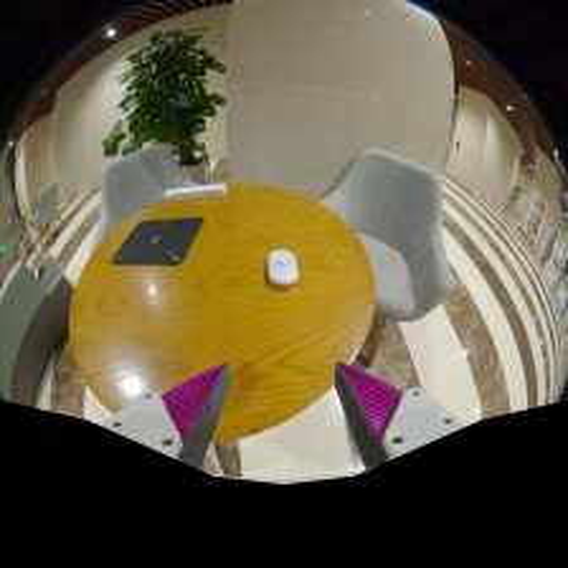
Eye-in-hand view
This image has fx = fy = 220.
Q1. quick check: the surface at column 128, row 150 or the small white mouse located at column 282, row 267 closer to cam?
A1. The small white mouse located at column 282, row 267

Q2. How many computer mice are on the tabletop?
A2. There is one computer mouse on the tabletop.

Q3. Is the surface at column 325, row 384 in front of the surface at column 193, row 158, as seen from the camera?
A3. Yep

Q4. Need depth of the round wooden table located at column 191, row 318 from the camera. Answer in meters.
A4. 0.392 m

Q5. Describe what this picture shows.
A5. A gripper with magenta-padded fingers faces a round wooden table holding a white mouse, a dark flat item and a white object, with grey chairs and a leafy plant behind it.

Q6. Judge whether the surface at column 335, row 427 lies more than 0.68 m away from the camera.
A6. Yep

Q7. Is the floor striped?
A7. Yes, it is striped.

